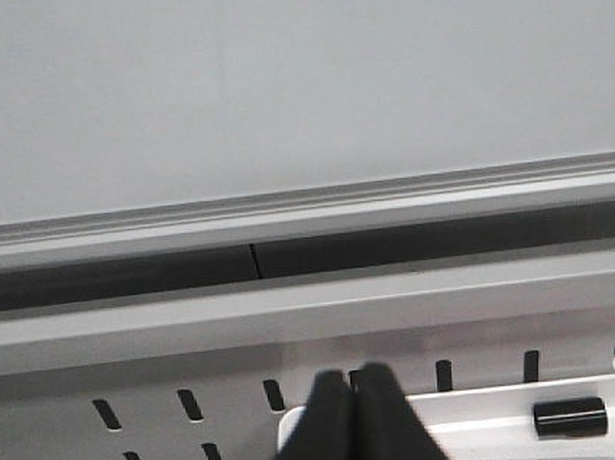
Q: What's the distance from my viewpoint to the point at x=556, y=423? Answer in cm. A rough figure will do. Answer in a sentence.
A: The depth of the point at x=556, y=423 is 31 cm.
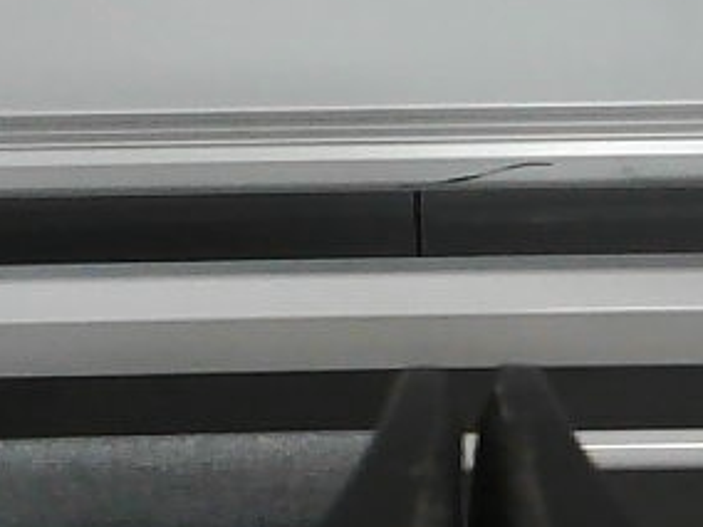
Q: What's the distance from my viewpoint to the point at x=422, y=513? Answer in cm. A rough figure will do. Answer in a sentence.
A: The depth of the point at x=422, y=513 is 9 cm.
